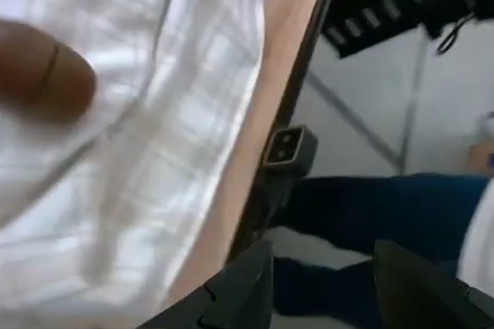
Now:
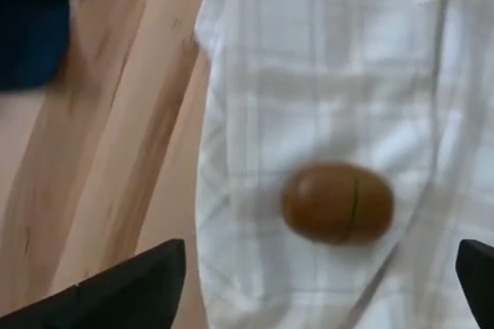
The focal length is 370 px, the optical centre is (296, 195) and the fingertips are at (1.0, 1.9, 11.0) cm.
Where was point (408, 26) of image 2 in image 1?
out of view
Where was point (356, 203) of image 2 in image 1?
[52, 65]
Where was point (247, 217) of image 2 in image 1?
out of view
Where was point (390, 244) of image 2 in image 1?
[87, 134]
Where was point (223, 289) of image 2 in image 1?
out of view
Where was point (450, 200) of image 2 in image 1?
[155, 126]
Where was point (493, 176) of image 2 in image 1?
[194, 120]
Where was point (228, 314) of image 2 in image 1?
out of view
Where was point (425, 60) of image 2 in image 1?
[153, 6]
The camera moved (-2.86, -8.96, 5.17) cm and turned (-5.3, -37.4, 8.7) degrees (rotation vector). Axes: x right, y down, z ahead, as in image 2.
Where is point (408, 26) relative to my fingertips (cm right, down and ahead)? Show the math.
In image 1: out of view, so can't triangulate
Depth by eye ≈ 25.9 cm
Right of the camera = (x - centre x) · depth / focal length = (408 - 296) · 25.9 / 370 = 7.8 cm
Down from the camera = (y - centre y) · depth / focal length = (26 - 195) · 25.9 / 370 = -11.8 cm
From the fingertips = (right, down, depth) - fingertips = (7.8, -11.8, 25.9) - (1.0, 1.9, 11.0) = (6.8, -13.7, 14.9) cm
If I closed now, would that point be between the fingertips? no
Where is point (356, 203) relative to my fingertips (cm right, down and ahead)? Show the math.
In image 1: (52, 65)
Lens distortion: small
Without the rotation = (52, 65) rotated by (5.3, 37.4, -8.7) degrees = (303, 68)
Parallax in y = 68 - 203 = -135 px
Pixels from centre = 68 - 195 = -127 px
Depth = (focal length · move down - pixels from centre · move ahead) / parallax = (370 · (-8.96) - (-127) · 5.17) / (-135) = (-3315.2 - (-656.59)) / (-135) = -2658.61 / (-135) = 19.7 cm
Right of the camera = (x - centre x) · depth / focal length = (356 - 296) · 19.7 / 370 = 3.2 cm
Down from the camera = (y - centre y) · depth / focal length = (203 - 195) · 19.7 / 370 = 0.4 cm
From the fingertips = (right, down, depth) - fingertips = (3.2, 0.4, 19.7) - (1.0, 1.9, 11.0) = (2.2, -1.5, 8.7) cm
If I closed now, would that point be between the fingertips? no
